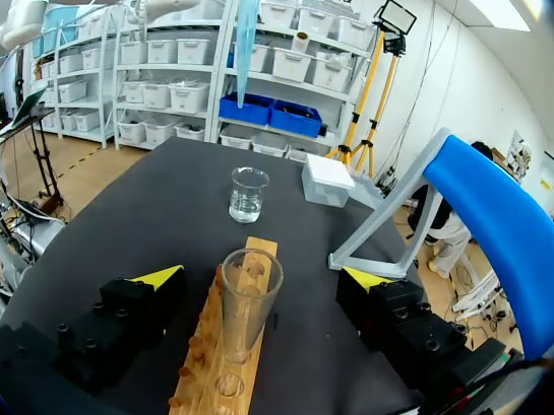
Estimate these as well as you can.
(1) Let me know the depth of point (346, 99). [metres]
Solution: 1.523 metres
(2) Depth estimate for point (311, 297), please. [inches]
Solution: 11.5 inches
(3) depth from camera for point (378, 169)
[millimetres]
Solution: 2364 millimetres
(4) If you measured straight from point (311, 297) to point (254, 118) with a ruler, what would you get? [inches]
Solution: 62.7 inches
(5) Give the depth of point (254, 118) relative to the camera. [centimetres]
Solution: 161.8 centimetres
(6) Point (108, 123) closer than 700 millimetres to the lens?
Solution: no
